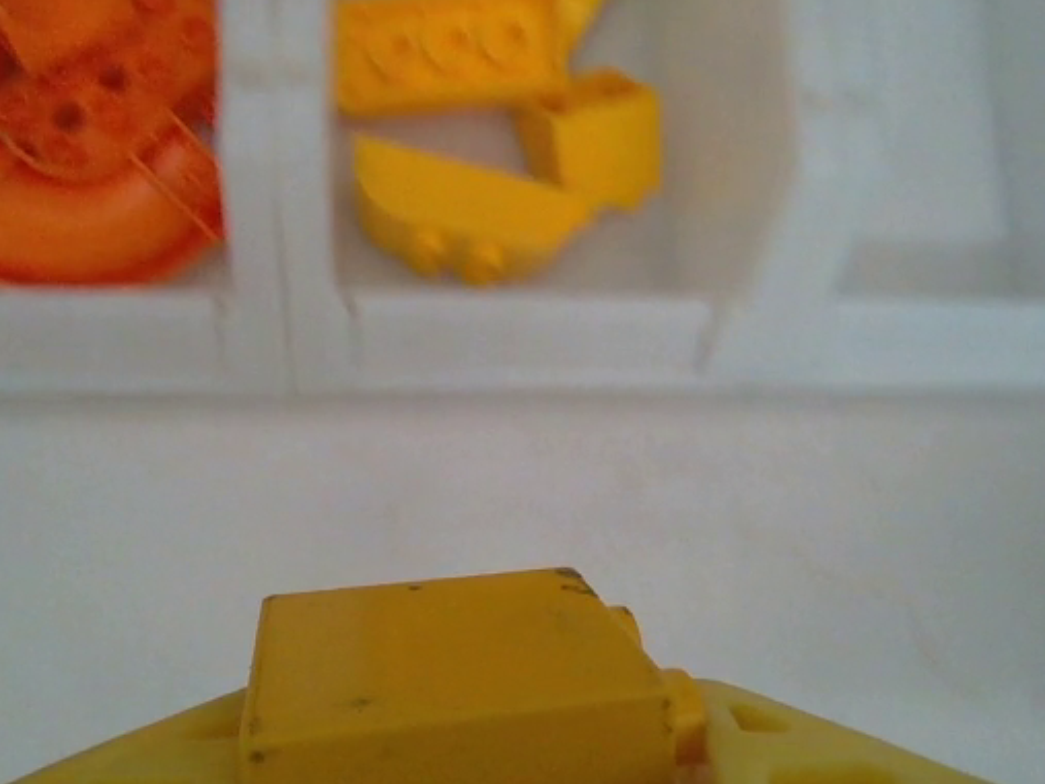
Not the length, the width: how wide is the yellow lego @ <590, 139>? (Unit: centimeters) Roughly 3.9 cm.
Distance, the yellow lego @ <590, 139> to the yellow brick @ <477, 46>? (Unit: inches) Roughly 1.7 in.
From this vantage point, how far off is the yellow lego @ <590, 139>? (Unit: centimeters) Roughly 22.2 cm.
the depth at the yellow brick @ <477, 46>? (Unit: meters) Roughly 0.228 m.
